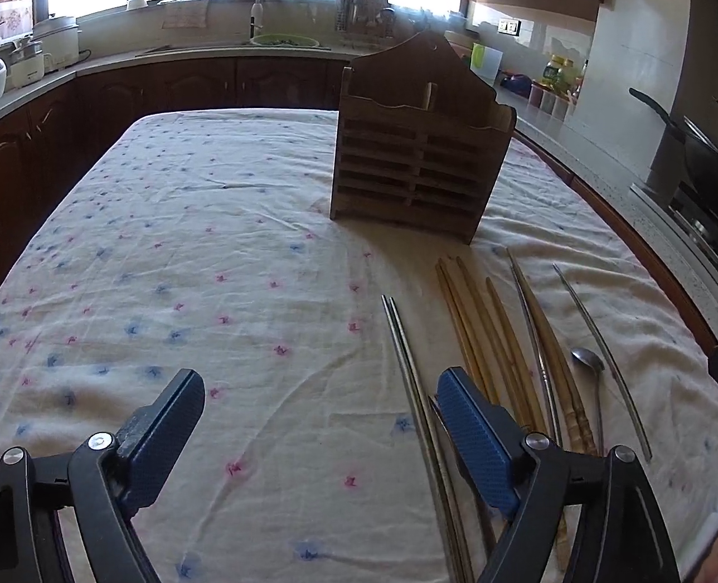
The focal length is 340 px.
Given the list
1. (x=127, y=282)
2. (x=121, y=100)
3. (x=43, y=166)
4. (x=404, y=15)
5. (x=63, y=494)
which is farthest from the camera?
(x=404, y=15)

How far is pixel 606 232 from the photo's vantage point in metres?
0.433

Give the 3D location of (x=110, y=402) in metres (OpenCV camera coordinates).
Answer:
(-0.137, 0.065, 0.149)

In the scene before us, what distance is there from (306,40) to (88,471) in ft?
5.385

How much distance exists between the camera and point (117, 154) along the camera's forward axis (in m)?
0.363

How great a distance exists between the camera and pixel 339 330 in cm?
22.2

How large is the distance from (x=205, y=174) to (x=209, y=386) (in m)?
0.266

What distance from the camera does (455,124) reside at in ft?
0.815

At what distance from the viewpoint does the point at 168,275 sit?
0.227m

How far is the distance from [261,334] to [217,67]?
1.275 meters

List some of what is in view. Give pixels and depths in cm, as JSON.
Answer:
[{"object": "flowered tablecloth", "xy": [201, 270], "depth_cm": 23.6}, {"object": "single metal chopstick", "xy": [601, 340], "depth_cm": 25.9}, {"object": "slatted wooden utensil holder", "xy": [423, 164], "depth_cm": 27.5}]

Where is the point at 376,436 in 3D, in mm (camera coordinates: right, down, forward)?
(11, 78, 175)

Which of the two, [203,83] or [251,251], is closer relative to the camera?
[251,251]

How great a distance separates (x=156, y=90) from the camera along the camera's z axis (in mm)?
1003

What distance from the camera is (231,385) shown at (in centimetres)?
17.9

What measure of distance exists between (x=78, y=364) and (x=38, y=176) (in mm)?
1192

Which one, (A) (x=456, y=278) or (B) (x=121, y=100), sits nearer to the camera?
(A) (x=456, y=278)

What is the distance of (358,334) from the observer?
0.222m
